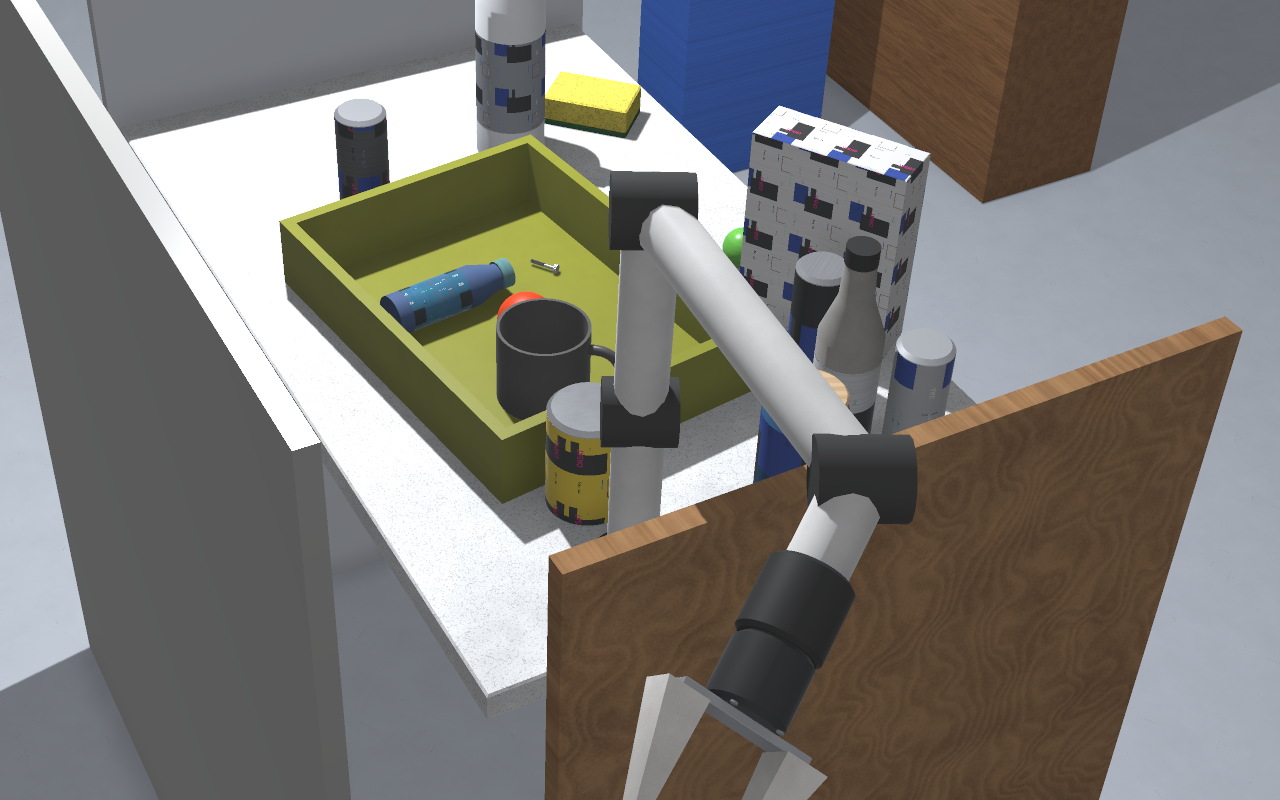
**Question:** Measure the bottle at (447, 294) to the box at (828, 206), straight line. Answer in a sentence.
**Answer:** The real-world distance between the bottle at (447, 294) and the box at (828, 206) is approximately 0.38 m.

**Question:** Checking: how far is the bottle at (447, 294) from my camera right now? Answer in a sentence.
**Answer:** The bottle at (447, 294) sits 1.86 m from the camera.

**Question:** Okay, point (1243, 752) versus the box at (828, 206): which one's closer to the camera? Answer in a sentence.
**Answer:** In the depth comparison of point (1243, 752) and the box at (828, 206), the closer one is the box at (828, 206).

